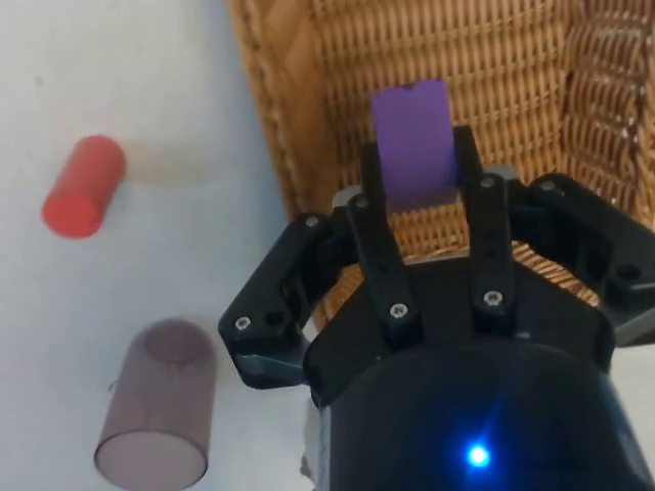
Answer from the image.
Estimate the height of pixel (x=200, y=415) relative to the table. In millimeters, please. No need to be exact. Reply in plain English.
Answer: Its height is 76 mm.
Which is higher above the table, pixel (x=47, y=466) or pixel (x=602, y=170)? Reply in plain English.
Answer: Pixel (x=602, y=170) is higher.
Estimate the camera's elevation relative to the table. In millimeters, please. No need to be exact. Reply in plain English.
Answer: It's 332 mm up.
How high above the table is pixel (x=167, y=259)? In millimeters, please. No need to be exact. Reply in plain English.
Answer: Its height is 0 mm.
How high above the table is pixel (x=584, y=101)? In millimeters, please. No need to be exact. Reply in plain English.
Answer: It's 20 mm up.
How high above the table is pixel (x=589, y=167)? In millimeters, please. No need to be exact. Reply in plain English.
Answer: It's 22 mm up.
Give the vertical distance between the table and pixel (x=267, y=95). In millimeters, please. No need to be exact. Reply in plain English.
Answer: Its height is 66 mm.
